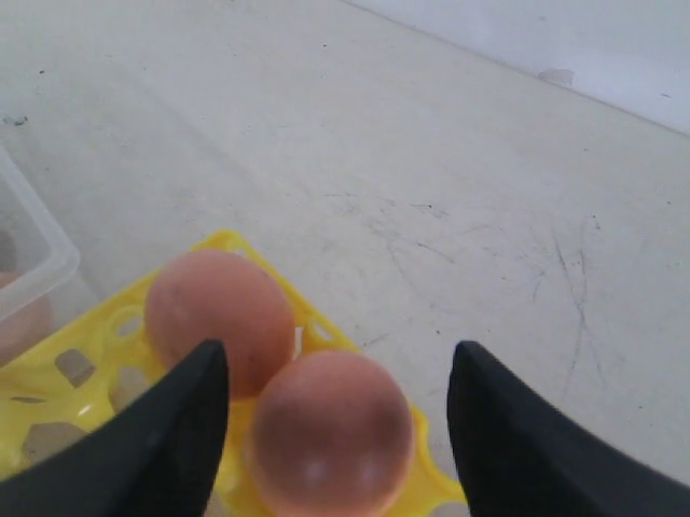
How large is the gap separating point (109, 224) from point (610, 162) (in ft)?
0.826

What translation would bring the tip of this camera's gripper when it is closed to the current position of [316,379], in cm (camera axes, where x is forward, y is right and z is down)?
(0.6, -0.6, 0.2)

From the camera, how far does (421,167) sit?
10.79 inches

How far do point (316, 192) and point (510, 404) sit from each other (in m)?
0.195

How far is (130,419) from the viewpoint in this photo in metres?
0.083

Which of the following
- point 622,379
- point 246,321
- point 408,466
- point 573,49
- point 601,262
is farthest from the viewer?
point 573,49

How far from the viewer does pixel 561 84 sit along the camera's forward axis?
30.2 cm

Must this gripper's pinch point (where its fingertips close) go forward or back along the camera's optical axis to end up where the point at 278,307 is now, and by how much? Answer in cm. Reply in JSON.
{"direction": "forward", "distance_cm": 3.7}

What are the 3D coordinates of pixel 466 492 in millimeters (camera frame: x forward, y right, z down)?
(107, 25, 52)

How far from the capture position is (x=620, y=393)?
7.24 inches

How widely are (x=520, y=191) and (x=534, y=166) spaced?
19 mm

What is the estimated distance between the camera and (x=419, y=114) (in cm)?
30.3

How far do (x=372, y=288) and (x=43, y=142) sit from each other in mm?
240

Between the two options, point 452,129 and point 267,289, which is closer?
point 267,289

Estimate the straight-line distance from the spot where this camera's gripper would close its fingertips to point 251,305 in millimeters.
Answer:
42

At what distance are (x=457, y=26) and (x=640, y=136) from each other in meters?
0.133

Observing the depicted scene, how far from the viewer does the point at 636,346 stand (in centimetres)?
19.4

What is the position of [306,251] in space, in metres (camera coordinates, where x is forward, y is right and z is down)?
(0.246, -0.017, 0.007)

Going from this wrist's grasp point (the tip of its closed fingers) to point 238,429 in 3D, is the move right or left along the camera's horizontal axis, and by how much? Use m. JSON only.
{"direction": "left", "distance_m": 0.028}

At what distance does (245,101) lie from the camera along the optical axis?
336 millimetres

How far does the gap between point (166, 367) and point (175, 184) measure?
15.6 cm

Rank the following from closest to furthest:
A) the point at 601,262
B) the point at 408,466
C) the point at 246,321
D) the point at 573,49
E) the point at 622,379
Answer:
1. the point at 408,466
2. the point at 246,321
3. the point at 622,379
4. the point at 601,262
5. the point at 573,49

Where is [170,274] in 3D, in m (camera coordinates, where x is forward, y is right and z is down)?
(0.165, -0.053, 0.012)

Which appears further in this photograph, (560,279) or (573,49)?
(573,49)

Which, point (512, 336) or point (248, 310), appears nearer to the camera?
point (248, 310)

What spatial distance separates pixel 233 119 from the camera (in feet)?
1.067

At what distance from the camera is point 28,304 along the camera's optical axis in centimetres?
24.6
